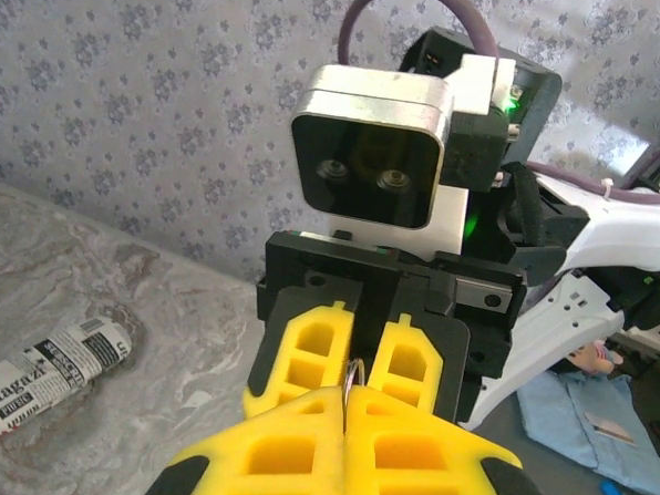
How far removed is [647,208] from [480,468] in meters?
0.369

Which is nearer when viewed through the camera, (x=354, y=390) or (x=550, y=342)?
(x=354, y=390)

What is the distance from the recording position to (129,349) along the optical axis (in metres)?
0.496

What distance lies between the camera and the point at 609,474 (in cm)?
67.9

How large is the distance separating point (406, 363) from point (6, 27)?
2.496ft

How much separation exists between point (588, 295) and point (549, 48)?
0.357m

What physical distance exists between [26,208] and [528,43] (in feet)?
2.462

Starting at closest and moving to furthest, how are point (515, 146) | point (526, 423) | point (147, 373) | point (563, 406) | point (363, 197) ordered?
point (363, 197)
point (515, 146)
point (147, 373)
point (526, 423)
point (563, 406)

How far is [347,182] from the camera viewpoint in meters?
0.132

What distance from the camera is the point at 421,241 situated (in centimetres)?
16.9

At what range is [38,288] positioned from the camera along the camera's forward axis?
53.6 cm

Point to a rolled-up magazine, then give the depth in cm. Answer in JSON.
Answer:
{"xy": [54, 373], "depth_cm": 42.3}

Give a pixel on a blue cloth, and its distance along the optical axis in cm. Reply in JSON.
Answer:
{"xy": [583, 426], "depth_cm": 74.7}

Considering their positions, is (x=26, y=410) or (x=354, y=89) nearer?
(x=354, y=89)

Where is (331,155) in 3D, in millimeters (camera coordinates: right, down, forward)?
(1, -26, 125)

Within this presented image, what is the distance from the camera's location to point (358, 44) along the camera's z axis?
1.950 ft

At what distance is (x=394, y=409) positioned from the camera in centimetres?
7.8

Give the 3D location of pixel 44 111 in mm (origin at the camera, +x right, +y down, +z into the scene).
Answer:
(-439, -210, 670)

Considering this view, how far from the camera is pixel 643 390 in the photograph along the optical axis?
2.804m
